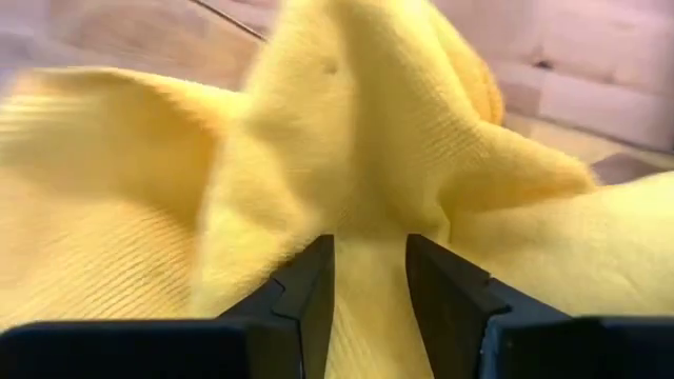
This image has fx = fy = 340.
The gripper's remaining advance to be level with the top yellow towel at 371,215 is 0.01 m.
